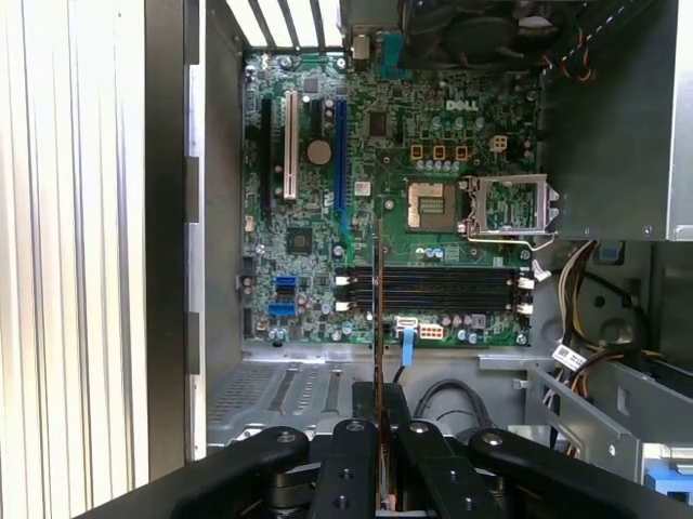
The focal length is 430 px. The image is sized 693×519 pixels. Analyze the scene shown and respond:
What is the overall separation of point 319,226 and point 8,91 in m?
0.30

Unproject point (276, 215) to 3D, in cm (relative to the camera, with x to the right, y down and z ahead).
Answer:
(-6.0, -4.1, 36.1)

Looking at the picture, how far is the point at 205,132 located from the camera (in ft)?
0.69

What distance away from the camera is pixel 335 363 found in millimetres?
372

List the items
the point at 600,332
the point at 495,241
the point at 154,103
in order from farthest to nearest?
the point at 600,332, the point at 495,241, the point at 154,103

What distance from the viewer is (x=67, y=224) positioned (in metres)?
0.38

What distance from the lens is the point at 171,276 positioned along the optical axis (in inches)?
8.23

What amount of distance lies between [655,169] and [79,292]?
1.456ft

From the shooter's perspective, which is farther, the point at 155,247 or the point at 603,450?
the point at 603,450

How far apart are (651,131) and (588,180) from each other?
6.4 centimetres

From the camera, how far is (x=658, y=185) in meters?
0.22

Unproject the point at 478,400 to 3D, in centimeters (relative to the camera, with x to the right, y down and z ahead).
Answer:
(11.5, 12.0, 37.4)

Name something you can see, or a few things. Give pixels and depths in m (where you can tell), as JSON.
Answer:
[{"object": "socket", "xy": [429, 205], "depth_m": 0.357}, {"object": "ram", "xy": [377, 315]}]

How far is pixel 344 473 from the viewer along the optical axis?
0.302 ft

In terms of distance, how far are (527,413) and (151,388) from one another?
0.990ft

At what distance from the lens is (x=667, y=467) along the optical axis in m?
0.22

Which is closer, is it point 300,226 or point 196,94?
point 196,94

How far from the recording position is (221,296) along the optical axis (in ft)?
1.04
